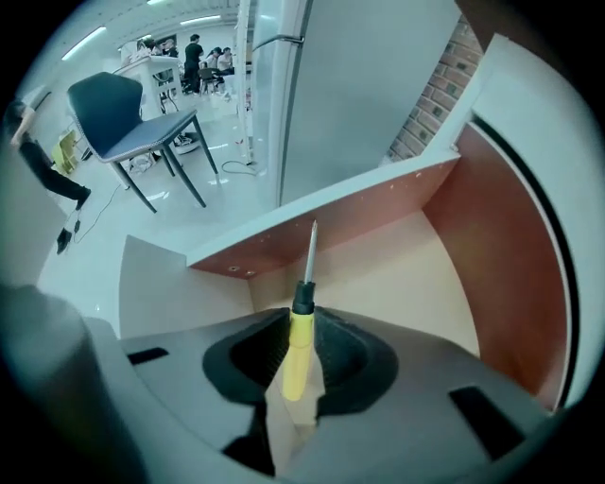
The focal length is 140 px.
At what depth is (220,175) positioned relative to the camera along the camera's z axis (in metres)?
0.829

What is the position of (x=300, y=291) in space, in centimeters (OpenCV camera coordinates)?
(0.0, 4.1, 11.3)

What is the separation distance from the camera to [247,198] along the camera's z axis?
77.0 centimetres

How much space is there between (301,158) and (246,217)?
1.391 feet

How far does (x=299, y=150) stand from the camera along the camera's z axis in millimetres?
422

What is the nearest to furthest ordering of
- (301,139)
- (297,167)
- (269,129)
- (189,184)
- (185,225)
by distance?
(269,129)
(301,139)
(297,167)
(189,184)
(185,225)

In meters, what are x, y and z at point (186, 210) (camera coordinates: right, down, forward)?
(-0.648, -0.176, 0.678)

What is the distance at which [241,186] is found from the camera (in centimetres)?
80.6

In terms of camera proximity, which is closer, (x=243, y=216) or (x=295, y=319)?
(x=295, y=319)

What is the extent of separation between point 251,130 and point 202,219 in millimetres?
600

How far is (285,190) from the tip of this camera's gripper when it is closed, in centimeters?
53.5

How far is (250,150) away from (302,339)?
104.7 cm

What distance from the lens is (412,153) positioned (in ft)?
1.573

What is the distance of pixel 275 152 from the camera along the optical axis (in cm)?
40.2

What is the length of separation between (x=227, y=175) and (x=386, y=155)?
95.0 centimetres

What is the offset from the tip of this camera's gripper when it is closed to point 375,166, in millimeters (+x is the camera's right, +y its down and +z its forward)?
(380, -423, 508)

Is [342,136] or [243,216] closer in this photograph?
[342,136]

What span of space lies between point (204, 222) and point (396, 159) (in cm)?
102.3

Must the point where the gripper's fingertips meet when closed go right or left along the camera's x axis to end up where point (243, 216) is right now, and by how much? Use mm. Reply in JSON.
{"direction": "left", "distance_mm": 296}

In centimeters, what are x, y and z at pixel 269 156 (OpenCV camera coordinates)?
(-9.9, -27.5, 41.8)

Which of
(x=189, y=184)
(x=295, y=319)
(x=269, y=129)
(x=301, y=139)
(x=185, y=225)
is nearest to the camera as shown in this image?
(x=295, y=319)

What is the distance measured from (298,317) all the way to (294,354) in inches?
1.57

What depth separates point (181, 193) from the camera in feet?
2.356

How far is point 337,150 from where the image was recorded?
0.469m

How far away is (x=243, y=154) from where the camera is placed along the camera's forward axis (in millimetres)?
928
